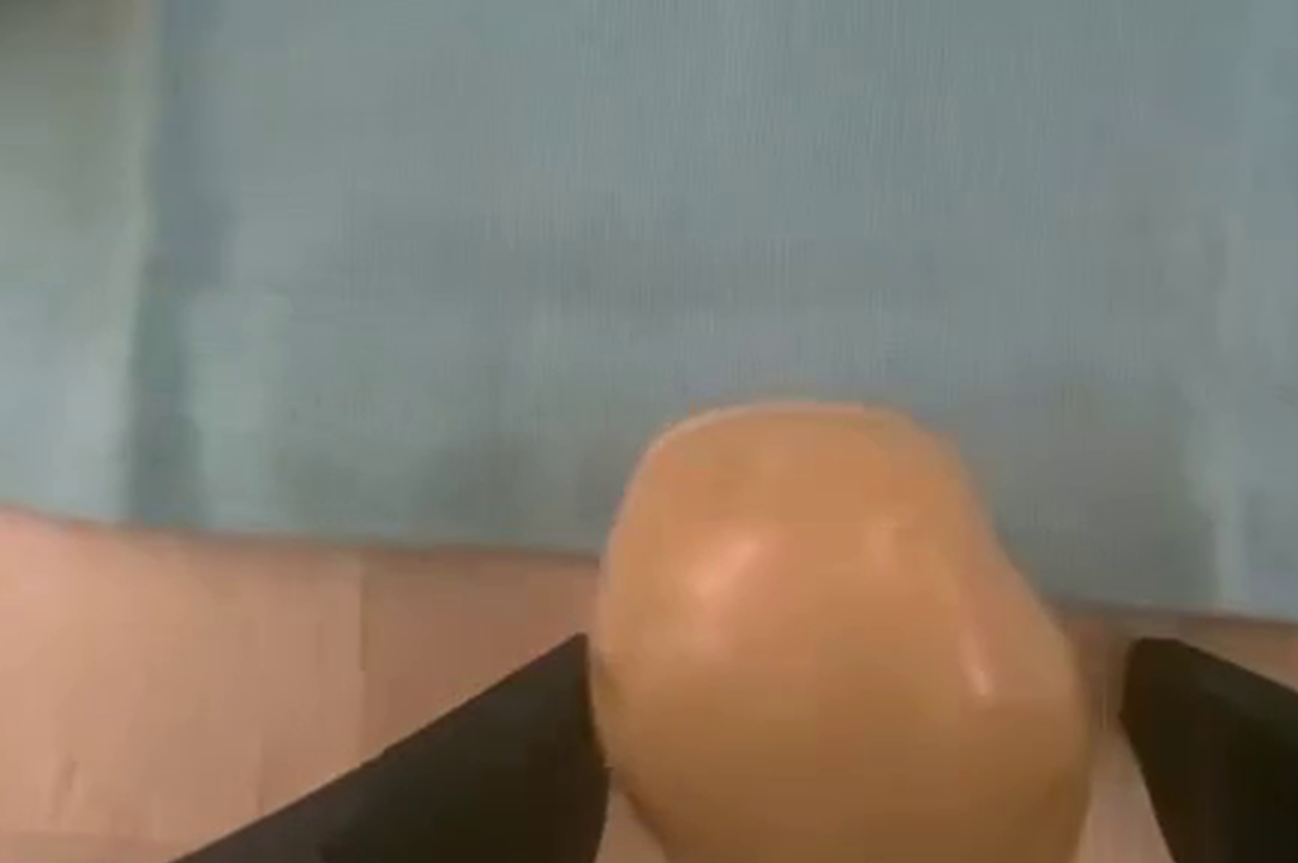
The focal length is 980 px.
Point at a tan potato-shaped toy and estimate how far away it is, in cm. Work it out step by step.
Pixel: (837, 714)
Opposite edges: (632, 811), (1048, 610)
Size in pixels = √((1048 − 632)² + (811 − 610)²) = 462 px
Actual size ≈ 4.4 cm
Distance = focal length × actual size ÷ size in pixels = 980 × 4.4 ÷ 462 = 9.3 cm
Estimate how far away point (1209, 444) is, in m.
0.106
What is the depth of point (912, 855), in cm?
9.0
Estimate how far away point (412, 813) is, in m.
0.070
